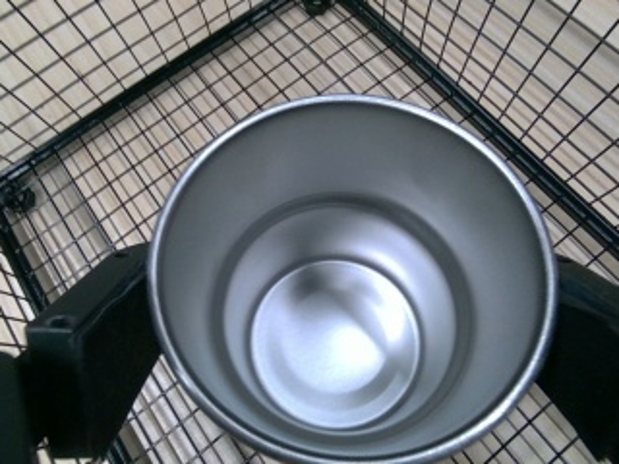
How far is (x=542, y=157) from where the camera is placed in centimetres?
18.8

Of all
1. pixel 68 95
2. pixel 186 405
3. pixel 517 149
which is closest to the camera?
pixel 186 405

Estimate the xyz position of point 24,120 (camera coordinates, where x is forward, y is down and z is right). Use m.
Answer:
(0.209, -0.057, -0.147)

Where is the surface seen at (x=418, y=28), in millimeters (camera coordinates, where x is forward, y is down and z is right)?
(210, -101, 54)

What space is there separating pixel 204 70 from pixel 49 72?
3.40 inches

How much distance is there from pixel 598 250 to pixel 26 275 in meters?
0.24

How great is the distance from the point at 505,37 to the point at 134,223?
0.20m

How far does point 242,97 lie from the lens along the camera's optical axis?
8.10 inches

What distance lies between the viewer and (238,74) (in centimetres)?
20.9

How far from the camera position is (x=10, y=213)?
18.9 cm

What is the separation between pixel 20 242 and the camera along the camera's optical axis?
0.607ft

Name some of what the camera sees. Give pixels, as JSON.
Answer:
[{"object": "steel cup", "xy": [353, 277]}]

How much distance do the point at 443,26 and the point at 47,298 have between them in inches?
8.86

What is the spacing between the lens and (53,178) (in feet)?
0.64

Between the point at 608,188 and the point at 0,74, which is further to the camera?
the point at 0,74

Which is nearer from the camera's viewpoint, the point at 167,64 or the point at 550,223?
the point at 550,223

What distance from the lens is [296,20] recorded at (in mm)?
217

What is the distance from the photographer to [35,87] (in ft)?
0.71
